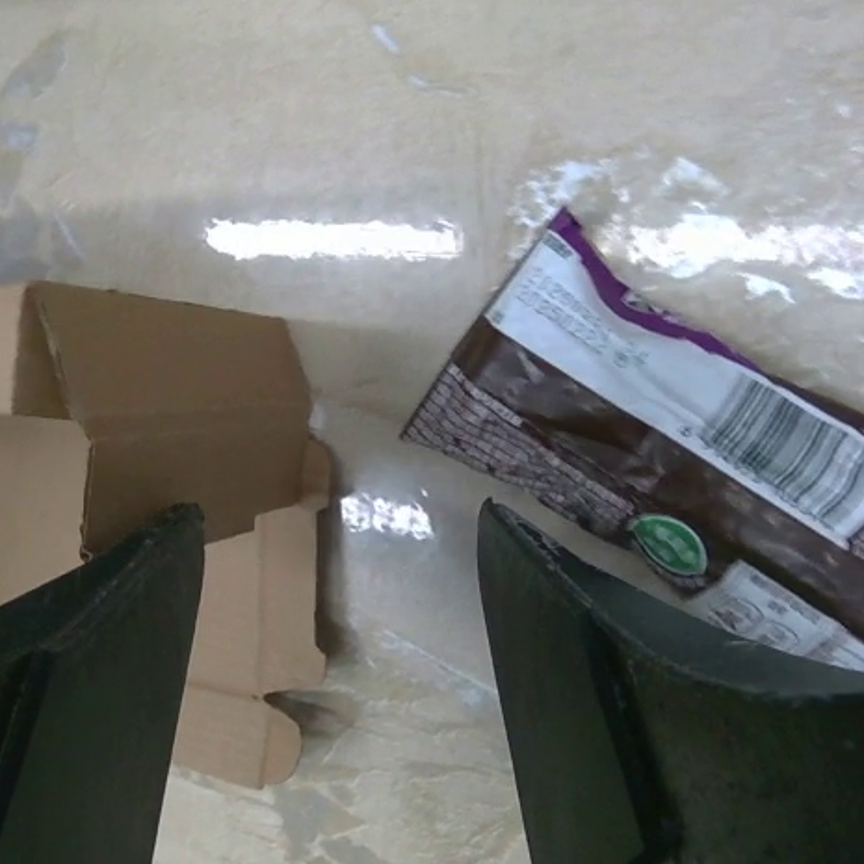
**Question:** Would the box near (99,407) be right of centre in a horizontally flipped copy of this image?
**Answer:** yes

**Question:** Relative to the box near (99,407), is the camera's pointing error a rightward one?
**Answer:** yes

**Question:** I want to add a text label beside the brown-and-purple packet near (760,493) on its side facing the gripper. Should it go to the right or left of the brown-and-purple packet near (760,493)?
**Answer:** left

